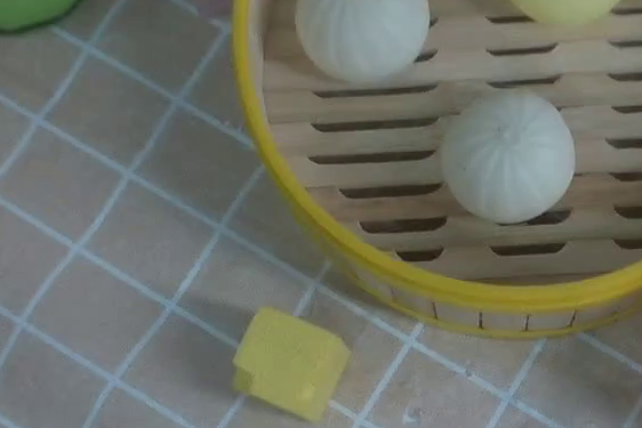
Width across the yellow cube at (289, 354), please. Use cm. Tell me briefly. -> To grasp the yellow cube at (289, 354), the gripper must open about 4.0 cm.
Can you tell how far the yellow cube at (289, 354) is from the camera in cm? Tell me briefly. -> The z-distance from the camera to the yellow cube at (289, 354) is 40.2 cm.
